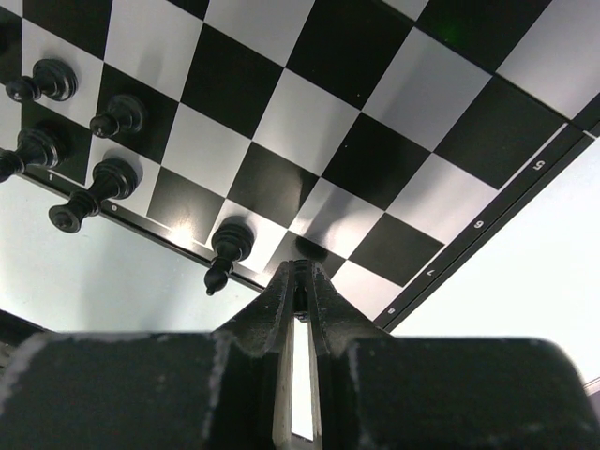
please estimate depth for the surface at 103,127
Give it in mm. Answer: 129 millimetres
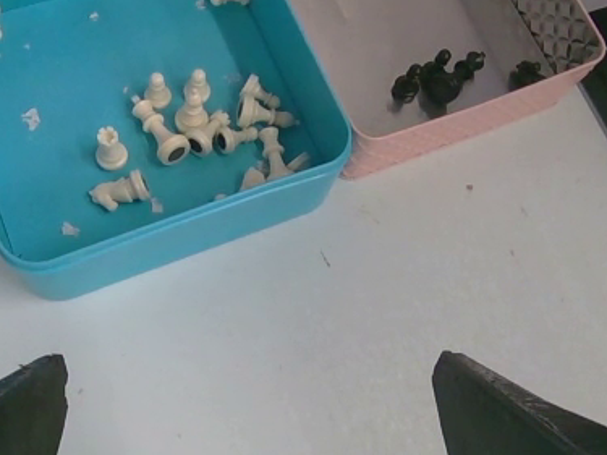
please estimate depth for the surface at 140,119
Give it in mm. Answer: 369 millimetres
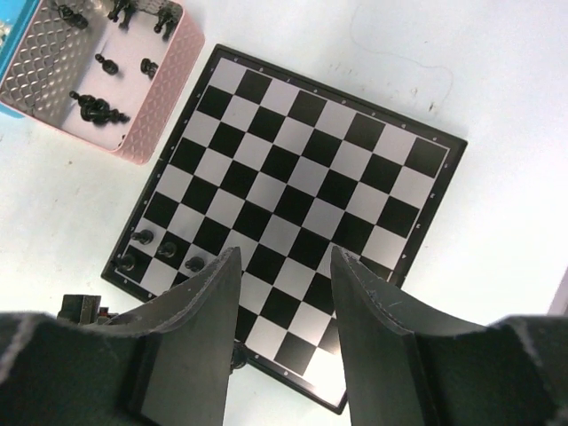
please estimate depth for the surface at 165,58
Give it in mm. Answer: 347 millimetres
